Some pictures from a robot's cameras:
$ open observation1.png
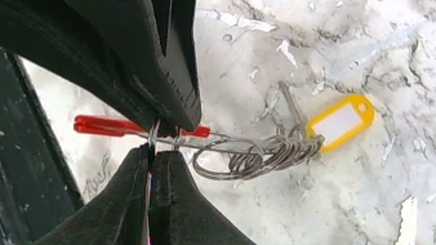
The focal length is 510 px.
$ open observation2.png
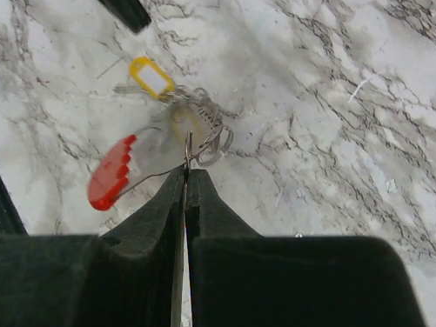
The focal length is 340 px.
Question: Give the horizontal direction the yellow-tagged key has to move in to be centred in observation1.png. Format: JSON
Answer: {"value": "left"}

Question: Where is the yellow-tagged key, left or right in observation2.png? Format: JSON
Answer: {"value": "left"}

